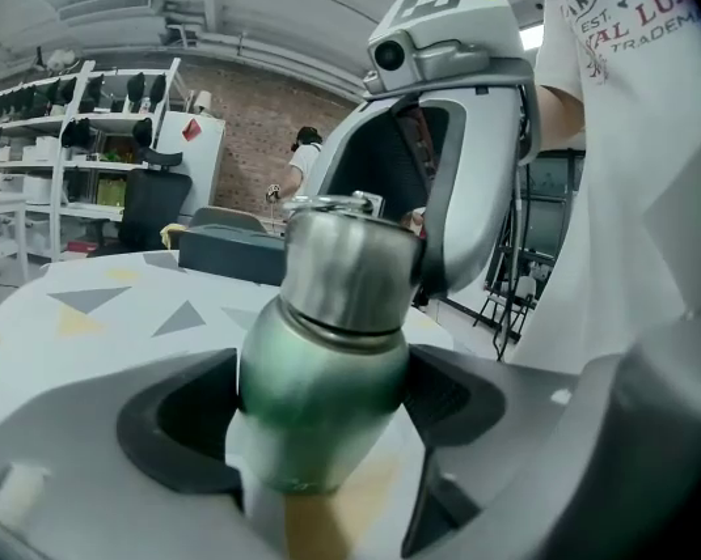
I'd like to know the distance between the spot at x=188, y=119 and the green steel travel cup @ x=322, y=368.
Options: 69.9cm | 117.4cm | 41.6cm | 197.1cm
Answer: 197.1cm
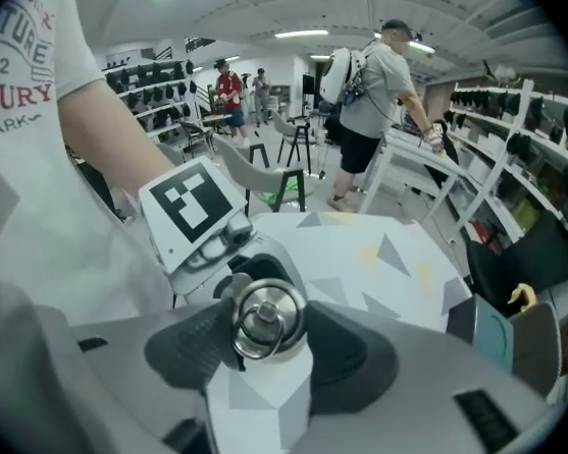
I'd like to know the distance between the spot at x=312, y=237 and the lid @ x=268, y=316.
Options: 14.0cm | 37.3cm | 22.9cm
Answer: 22.9cm
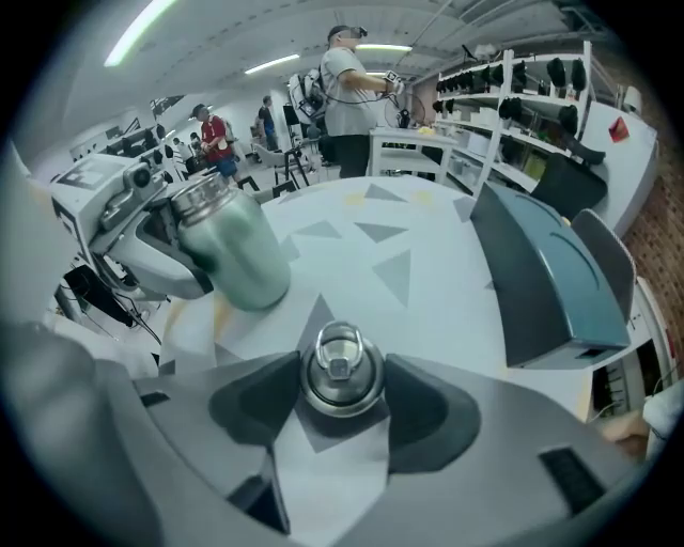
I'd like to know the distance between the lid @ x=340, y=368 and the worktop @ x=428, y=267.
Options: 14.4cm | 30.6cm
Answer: 14.4cm
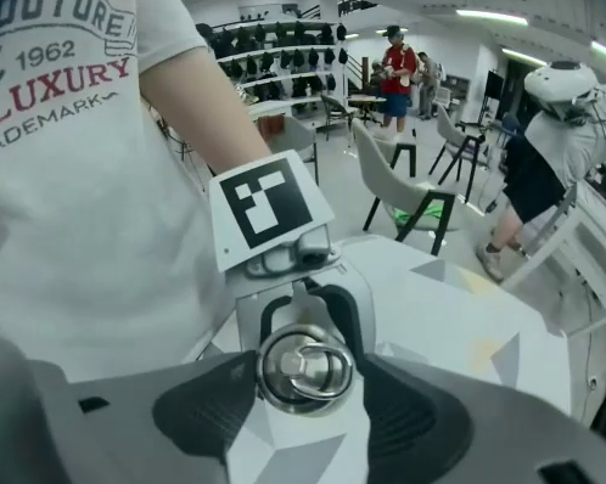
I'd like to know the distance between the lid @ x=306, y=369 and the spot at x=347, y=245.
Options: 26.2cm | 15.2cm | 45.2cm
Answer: 26.2cm
